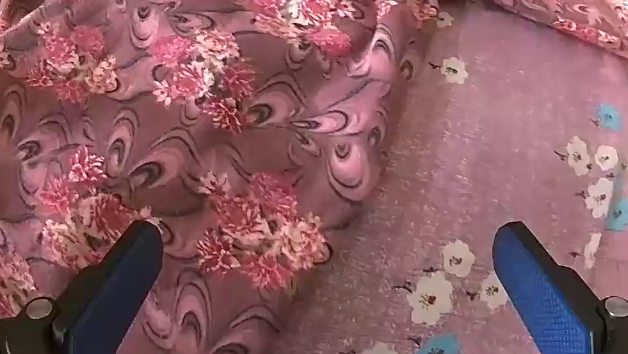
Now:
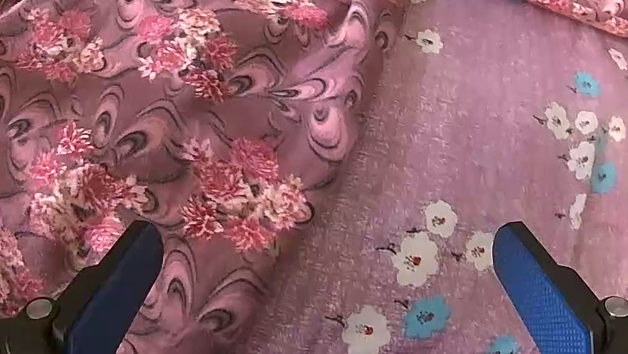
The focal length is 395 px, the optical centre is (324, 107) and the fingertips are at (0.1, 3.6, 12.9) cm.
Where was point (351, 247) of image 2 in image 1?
[367, 286]
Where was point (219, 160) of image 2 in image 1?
[237, 194]
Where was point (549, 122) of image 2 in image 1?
[570, 158]
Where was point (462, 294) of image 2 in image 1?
[473, 331]
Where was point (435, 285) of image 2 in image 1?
[448, 323]
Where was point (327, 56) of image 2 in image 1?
[350, 87]
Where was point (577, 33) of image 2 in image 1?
[601, 60]
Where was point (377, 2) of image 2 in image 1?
[402, 28]
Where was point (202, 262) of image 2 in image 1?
[218, 297]
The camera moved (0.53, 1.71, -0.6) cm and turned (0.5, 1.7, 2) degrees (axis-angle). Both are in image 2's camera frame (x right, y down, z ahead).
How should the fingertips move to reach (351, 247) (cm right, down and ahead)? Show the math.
In image 1: (367, 286)
Lens distortion: too large to triangulate
Estimated depth ≈ 16.6 cm
Right of the camera ≈ 1.2 cm
Down from the camera ≈ 6.2 cm
Offset = (right, down, depth) − fingertips = (1.2, 6.2, 16.6) − (0.1, 3.6, 12.9) = (1.1, 2.6, 3.7) cm
Would the fingertips close on that exact spot? no
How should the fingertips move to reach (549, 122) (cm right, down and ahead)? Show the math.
In image 1: (570, 158)
Lens distortion: too large to triangulate
Estimated depth ≈ 20.5 cm
Right of the camera ≈ 13.3 cm
Down from the camera ≈ 0.9 cm
Offset = (right, down, depth) − fingertips = (13.3, 0.9, 20.5) − (0.1, 3.6, 12.9) = (13.2, -2.7, 7.6) cm
Would the fingertips close on that exact spot? no
